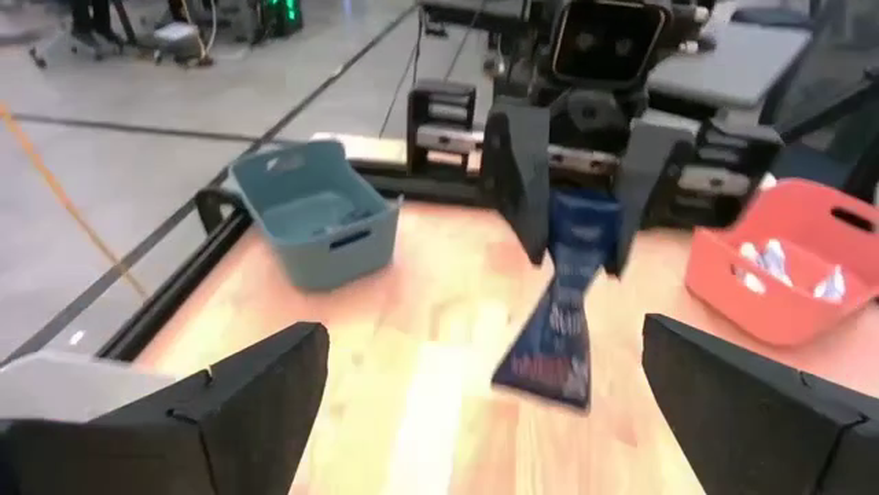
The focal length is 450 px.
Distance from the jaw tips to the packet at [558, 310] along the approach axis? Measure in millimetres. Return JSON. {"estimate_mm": 62}
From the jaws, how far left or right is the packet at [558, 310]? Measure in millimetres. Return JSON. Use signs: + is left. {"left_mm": -35}
